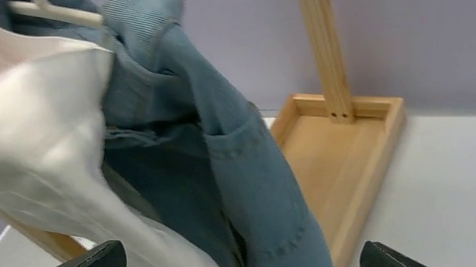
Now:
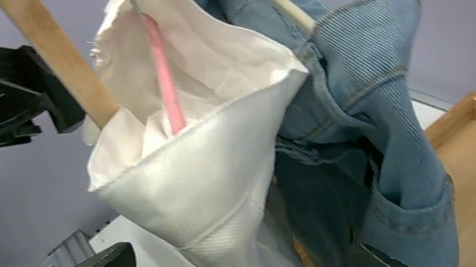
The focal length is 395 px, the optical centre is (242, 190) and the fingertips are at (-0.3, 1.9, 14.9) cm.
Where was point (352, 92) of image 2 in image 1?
[146, 47]
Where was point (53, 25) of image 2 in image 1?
out of view
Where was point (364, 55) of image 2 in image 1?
[143, 16]
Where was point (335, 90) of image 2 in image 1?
[135, 54]
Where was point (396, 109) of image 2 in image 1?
[182, 49]
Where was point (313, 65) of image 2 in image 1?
[113, 43]
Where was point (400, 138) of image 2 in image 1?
[195, 73]
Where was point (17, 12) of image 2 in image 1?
out of view
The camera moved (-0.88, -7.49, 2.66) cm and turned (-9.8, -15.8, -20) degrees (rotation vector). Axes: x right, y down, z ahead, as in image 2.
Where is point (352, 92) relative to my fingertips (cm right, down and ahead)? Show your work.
Match in image 1: (146, 47)
Lens distortion: small
Without the rotation = (146, 47) rotated by (9.8, 15.8, 20) degrees = (322, -40)
Disparity in y = -40 - 92 = -132 px
Pixels from centre = -40 - 190 = -230 px
Depth = (focal length * move down - pixels from centre * move ahead) / disparity = (395 * (-7.49) - (-230) * 2.66) / (-132) = (-2958.55 - (-611.8)) / (-132) = -2346.75 / (-132) = 17.8 cm
Right of the camera = (x - centre x) * depth / focal length = (352 - 242) * 17.8 / 395 = 5.0 cm
Down from the camera = (y - centre y) * depth / focal length = (92 - 190) * 17.8 / 395 = -4.4 cm
From the fingertips = (right, down, depth) - fingertips = (5.0, -4.4, 17.8) - (-0.3, 1.9, 14.9) = (5.3, -6.3, 2.9) cm
Would closing now pinch that exact spot? no
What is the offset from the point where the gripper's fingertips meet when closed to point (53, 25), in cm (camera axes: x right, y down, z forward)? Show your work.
Match in image 1: out of view, so can't triangulate
Depth: about 19.6 cm
Right of the camera: about -9.5 cm
Down from the camera: about -8.3 cm
From the fingertips = (right, down, depth) - fingertips = (-9.5, -8.3, 19.6) - (-0.3, 1.9, 14.9) = (-9.2, -10.2, 4.7) cm
Would closing now pinch that exact spot? no
